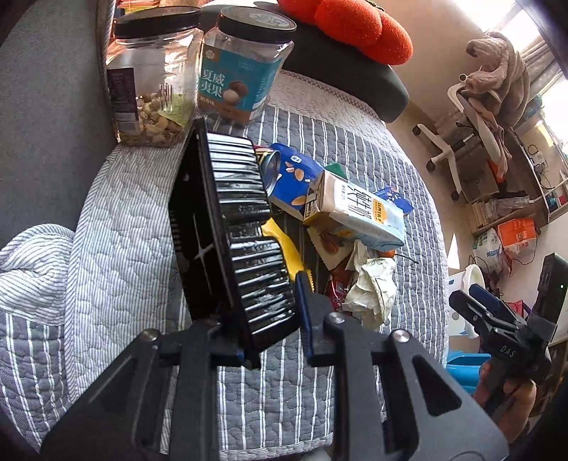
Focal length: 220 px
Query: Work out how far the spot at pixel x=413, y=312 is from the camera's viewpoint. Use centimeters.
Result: 29.0 centimeters.
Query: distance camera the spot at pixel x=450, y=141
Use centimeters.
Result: 122.7 centimeters.
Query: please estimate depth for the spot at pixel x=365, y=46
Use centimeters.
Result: 31.5 centimeters.
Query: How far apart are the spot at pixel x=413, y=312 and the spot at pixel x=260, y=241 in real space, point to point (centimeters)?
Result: 34.1 centimeters.
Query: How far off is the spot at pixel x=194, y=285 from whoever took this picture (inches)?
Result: 5.9 inches.
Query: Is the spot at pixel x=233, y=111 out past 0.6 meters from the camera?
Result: No.
